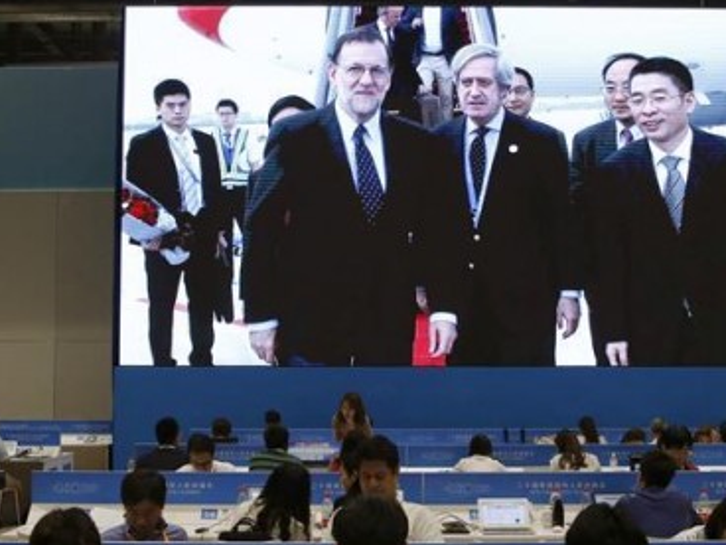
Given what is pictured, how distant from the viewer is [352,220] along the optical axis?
14.9 meters

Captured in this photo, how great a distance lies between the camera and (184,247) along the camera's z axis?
1491 cm

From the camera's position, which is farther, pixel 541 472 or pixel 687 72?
pixel 687 72

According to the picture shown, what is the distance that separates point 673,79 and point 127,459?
7.40m

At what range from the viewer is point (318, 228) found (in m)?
14.9

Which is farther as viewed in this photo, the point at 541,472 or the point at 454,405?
the point at 454,405

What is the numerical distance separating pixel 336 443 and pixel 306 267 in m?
3.77

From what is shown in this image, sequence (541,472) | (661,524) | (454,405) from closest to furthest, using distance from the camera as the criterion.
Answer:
1. (661,524)
2. (541,472)
3. (454,405)

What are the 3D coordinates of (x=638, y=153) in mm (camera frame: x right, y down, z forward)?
(3059, -1327, 14893)

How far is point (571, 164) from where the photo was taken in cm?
1495

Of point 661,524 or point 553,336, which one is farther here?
point 553,336

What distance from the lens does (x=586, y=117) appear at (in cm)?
1490

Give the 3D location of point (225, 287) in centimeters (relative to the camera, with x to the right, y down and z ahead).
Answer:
(-151, 16, 1492)

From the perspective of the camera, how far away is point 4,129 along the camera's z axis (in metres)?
16.7

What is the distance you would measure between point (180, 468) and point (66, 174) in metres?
8.84

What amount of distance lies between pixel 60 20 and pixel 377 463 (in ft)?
68.3

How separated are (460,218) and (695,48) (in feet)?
10.8

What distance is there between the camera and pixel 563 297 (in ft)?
49.0

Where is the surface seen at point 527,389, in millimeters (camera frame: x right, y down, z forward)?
(1811, 1290, 14788)

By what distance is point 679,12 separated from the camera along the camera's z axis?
598 inches

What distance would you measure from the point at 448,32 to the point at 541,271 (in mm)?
2842

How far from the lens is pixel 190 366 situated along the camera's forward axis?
14875 mm

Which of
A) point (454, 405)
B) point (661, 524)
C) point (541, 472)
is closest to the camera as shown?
point (661, 524)
